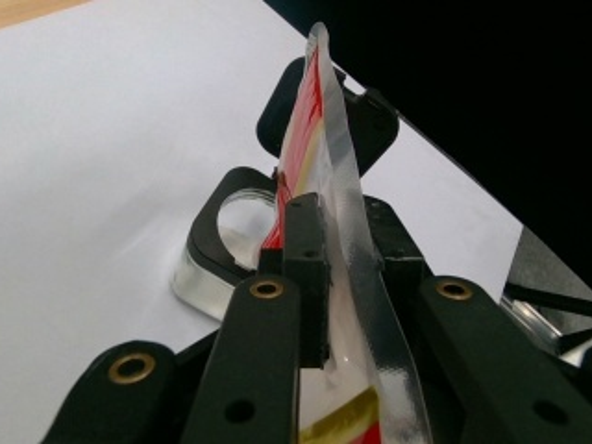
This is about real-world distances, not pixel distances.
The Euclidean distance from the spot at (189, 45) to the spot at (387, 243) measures fifteen inches.
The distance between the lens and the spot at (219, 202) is nine inches.
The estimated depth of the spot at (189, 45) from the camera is sixteen inches.
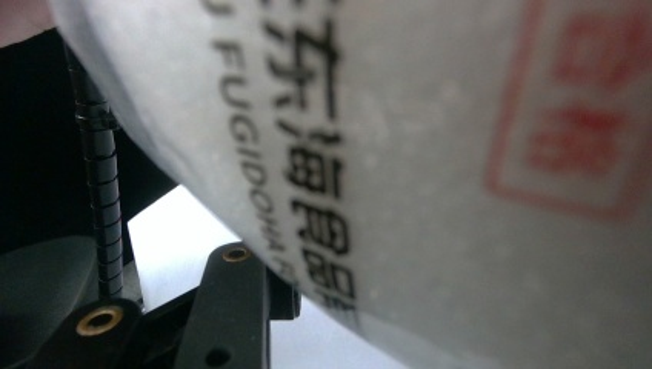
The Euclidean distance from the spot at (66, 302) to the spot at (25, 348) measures one inch.
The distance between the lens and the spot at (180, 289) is ten inches.
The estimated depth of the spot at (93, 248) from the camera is eight inches.
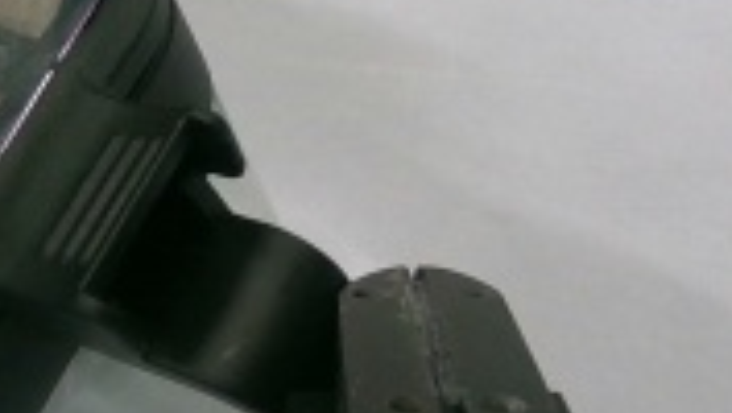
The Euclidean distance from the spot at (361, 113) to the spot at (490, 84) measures one inch.
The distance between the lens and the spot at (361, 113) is eight inches.
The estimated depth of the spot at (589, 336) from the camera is six inches.
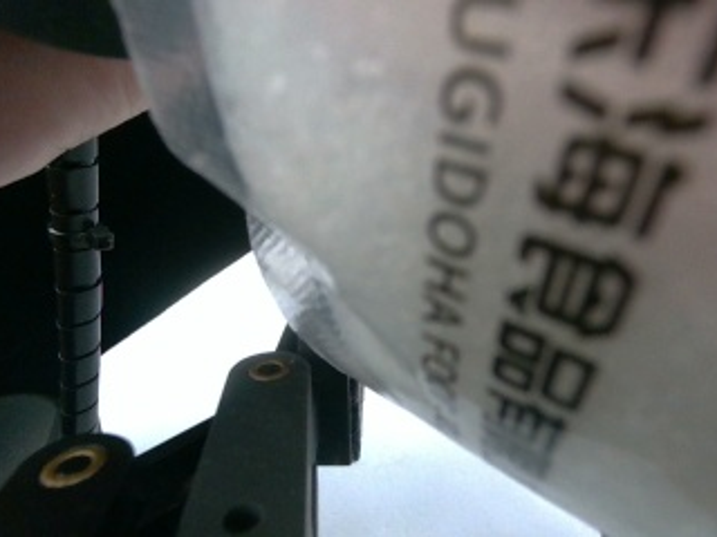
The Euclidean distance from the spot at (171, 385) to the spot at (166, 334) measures two inches.
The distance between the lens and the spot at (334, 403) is four inches.
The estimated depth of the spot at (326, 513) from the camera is nine inches.
